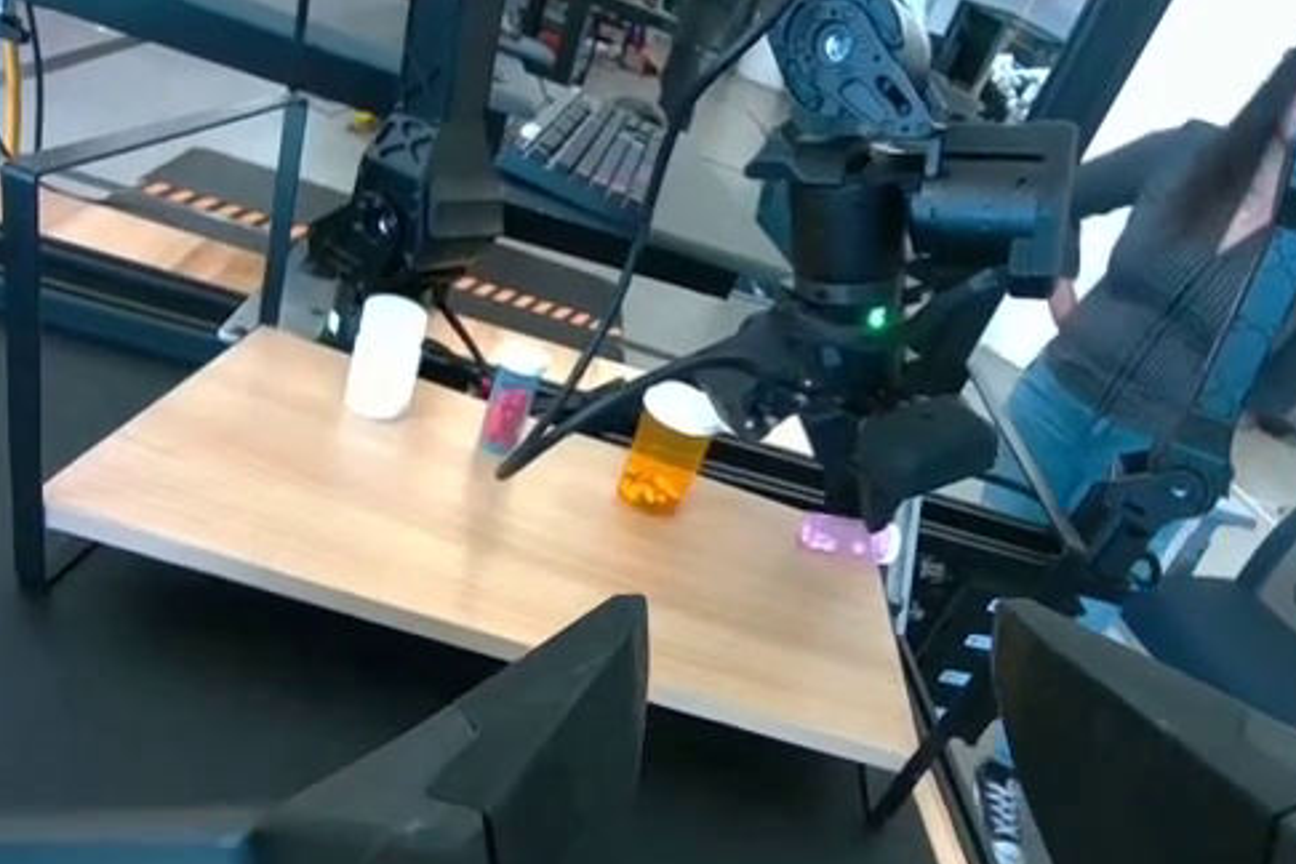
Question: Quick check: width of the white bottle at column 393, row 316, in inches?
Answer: 1.3 inches

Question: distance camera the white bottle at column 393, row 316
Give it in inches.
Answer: 17.6 inches

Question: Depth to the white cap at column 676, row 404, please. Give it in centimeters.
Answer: 48.4 centimeters

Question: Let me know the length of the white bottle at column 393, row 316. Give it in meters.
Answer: 0.065 meters

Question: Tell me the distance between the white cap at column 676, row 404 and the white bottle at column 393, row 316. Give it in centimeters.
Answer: 15.5 centimeters

